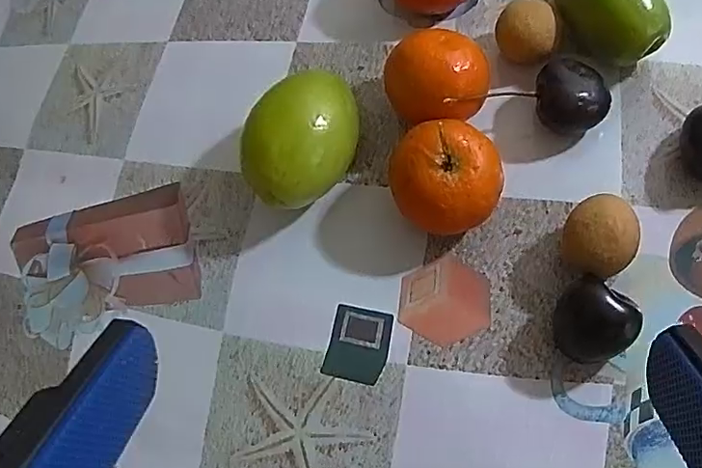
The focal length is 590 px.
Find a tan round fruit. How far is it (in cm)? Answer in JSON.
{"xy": [598, 244], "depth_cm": 16.8}
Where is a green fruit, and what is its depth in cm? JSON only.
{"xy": [303, 126], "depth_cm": 18.6}
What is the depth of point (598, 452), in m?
0.16
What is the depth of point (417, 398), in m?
0.17
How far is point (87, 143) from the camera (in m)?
0.24
